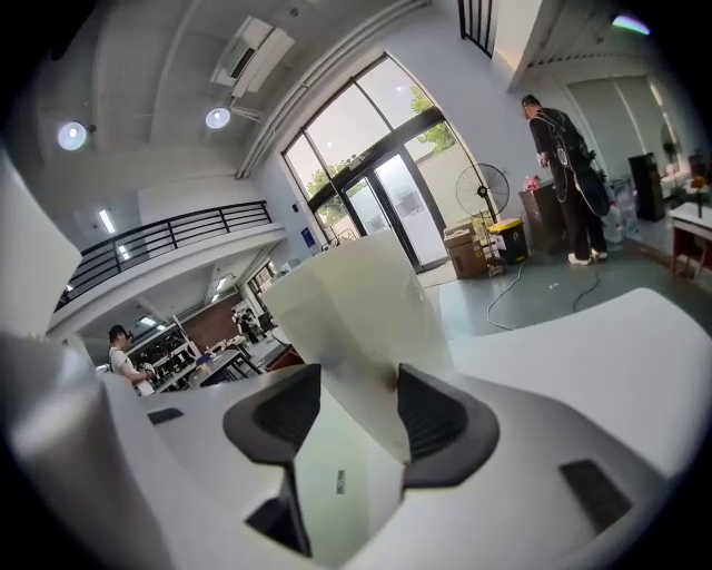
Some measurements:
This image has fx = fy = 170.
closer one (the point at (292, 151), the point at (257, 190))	the point at (292, 151)
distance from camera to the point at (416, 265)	10.8 feet
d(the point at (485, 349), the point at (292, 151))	17.1 feet
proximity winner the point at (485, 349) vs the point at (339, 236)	the point at (485, 349)
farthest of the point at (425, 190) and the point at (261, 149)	the point at (261, 149)
